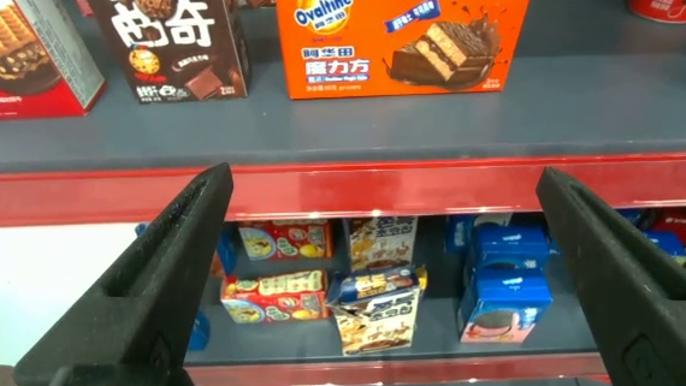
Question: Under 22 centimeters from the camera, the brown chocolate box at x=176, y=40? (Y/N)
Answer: N

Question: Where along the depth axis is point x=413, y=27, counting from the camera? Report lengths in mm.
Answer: 277 millimeters

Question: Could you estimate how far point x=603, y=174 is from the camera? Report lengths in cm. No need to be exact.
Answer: 27 centimeters

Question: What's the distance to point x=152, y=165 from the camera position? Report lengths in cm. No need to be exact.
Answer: 28 centimeters

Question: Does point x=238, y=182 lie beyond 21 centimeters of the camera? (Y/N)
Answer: Y

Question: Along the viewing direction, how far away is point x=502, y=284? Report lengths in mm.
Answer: 514 millimeters

